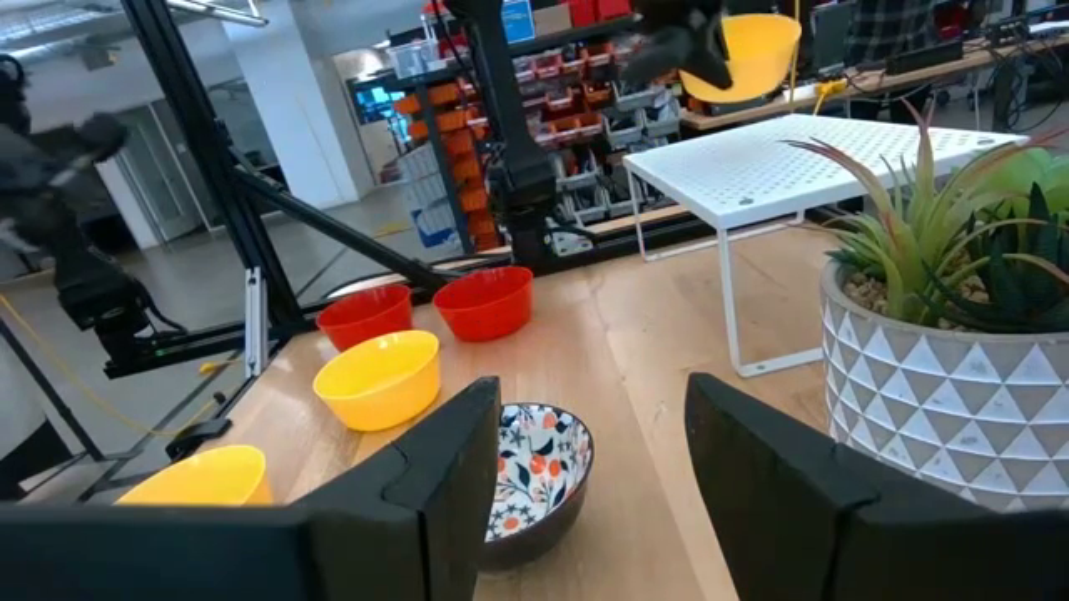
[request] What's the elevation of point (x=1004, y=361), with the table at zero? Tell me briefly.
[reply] Its height is 11.8 cm.
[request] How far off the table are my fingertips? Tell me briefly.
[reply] I'd estimate 19.1 cm.
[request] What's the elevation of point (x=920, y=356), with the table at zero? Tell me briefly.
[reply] Its height is 11.4 cm.
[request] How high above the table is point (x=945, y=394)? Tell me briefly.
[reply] Its height is 9.9 cm.
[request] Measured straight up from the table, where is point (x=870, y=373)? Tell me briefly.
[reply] It's 9.9 cm up.
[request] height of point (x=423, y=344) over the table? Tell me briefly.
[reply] It's 3.6 cm up.
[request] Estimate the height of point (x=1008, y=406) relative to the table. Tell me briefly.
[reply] It's 9.8 cm up.
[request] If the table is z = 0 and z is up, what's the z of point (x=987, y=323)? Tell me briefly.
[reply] It's 12.2 cm up.
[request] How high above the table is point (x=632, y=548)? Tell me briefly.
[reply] It's 0.0 cm up.
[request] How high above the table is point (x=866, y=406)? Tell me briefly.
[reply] It's 7.9 cm up.
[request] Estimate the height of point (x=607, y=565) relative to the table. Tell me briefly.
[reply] Its height is 0.0 cm.
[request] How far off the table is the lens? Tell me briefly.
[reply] The camera is at 25.2 cm.
